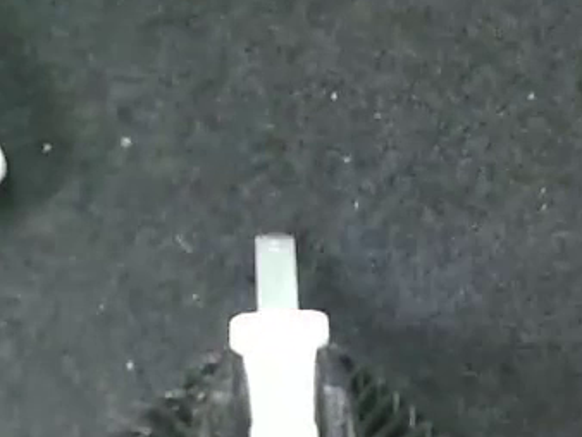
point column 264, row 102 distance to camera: 12.6 centimetres
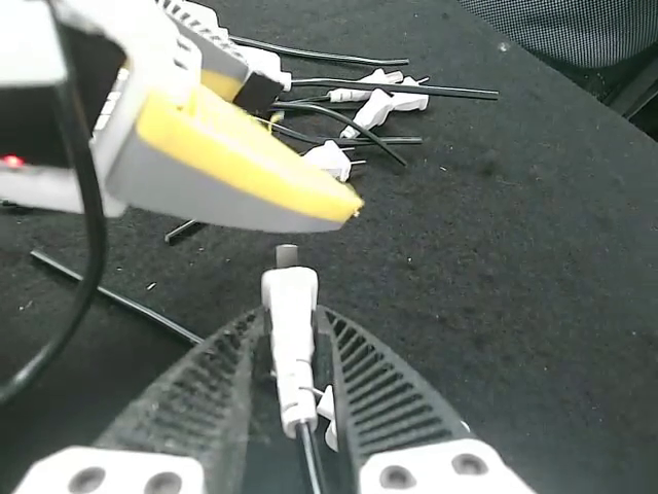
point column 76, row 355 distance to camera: 17.7 centimetres
